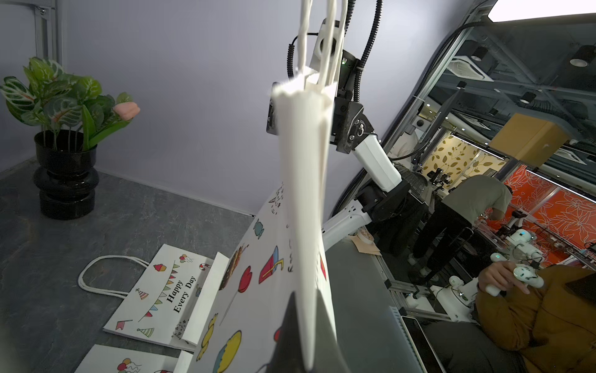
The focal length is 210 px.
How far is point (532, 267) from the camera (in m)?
0.760
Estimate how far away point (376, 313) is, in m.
0.731
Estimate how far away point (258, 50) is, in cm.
60.6
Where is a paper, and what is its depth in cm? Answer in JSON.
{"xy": [151, 316], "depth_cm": 43.0}
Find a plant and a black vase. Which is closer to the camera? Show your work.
Plant: pixel (63, 101), depth ≈ 42.0 cm
Black vase: pixel (67, 177), depth ≈ 46.4 cm
Compare the depths: 42.0 < 46.4
Closer to the camera: plant
